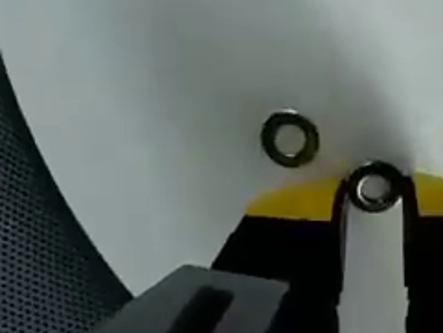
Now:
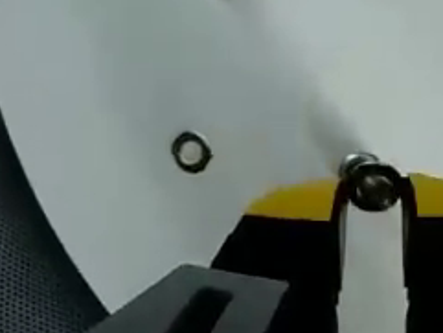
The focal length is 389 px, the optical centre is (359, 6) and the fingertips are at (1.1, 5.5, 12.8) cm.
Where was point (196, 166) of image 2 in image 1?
[297, 158]
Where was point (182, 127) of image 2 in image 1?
[274, 107]
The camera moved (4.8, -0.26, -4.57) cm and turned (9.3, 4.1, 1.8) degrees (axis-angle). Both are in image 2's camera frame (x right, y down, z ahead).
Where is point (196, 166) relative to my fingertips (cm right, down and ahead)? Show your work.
Match in image 1: (297, 158)
Lens distortion: too large to triangulate
Estimated depth ≈ 15.7 cm
Right of the camera ≈ -7.5 cm
Down from the camera ≈ 7.4 cm
Offset = (right, down, depth) - fingertips = (-7.5, 7.4, 15.7) - (1.1, 5.5, 12.8) = (-8.6, 1.9, 2.9) cm
Is that point where the fingertips would close? no
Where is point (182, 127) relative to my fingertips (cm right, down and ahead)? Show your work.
Match in image 1: (274, 107)
Lens distortion: too large to triangulate
Estimated depth ≈ 16.2 cm
Right of the camera ≈ -8.2 cm
Down from the camera ≈ 5.7 cm
Offset = (right, down, depth) - fingertips = (-8.2, 5.7, 16.2) - (1.1, 5.5, 12.8) = (-9.3, 0.2, 3.4) cm
Is that point where the fingertips would close? no
